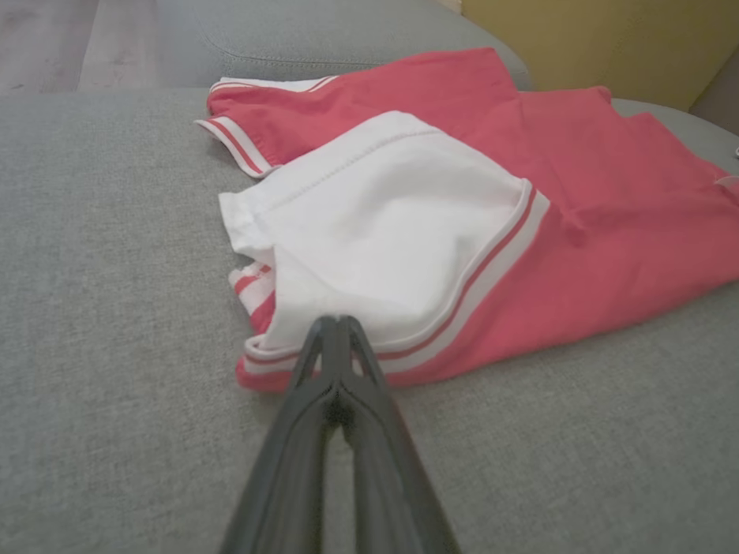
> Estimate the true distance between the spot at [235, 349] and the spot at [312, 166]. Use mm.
84 millimetres
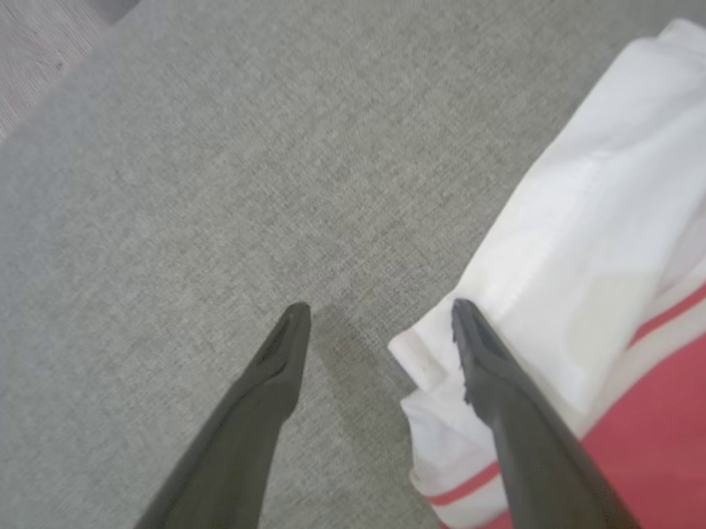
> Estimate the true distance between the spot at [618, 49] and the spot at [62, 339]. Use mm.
200 millimetres
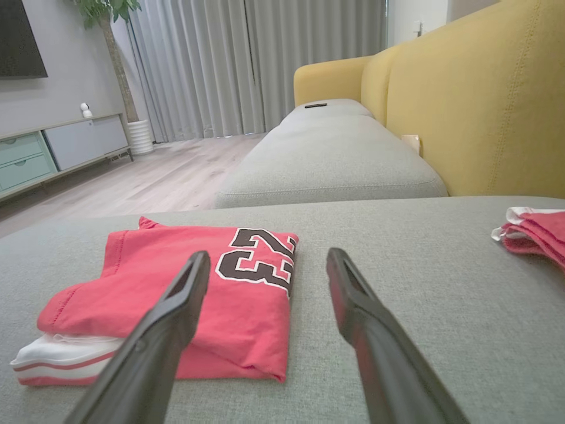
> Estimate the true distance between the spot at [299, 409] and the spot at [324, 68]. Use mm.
2948 millimetres
